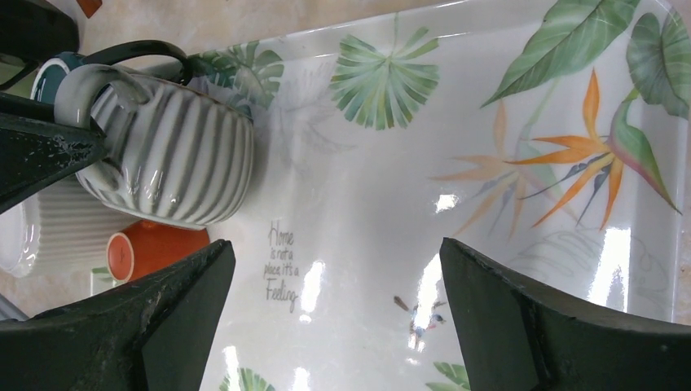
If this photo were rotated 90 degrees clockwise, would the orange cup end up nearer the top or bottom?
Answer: Top.
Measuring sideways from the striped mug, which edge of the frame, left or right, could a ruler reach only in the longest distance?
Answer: Right.
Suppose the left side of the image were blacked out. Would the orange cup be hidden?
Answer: Yes.
